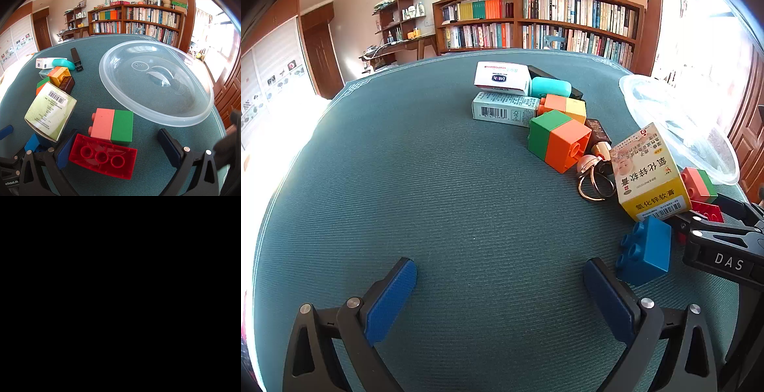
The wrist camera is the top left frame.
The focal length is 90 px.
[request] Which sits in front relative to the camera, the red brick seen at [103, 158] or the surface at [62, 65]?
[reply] The red brick seen at [103, 158]
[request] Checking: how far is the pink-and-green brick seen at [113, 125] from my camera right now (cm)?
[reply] 8.5 cm
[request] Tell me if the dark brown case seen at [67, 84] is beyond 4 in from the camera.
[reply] Yes
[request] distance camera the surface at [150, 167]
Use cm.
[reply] 8.2 cm
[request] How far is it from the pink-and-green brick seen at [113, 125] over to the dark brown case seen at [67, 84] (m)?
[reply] 0.111 m
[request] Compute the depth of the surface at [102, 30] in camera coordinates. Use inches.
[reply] 50.8 in
